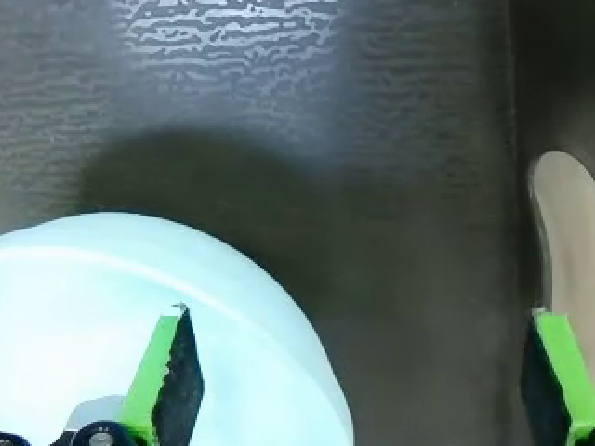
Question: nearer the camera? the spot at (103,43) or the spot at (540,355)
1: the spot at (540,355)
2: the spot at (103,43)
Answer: 1

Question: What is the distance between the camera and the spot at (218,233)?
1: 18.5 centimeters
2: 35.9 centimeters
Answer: 1

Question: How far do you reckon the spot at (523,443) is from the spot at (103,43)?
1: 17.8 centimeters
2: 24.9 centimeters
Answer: 1

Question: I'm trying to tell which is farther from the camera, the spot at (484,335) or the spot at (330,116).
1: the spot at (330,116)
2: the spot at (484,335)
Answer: 2

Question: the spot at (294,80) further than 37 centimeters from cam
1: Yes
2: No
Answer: 2

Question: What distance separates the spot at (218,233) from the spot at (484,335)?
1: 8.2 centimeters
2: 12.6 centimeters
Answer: 1

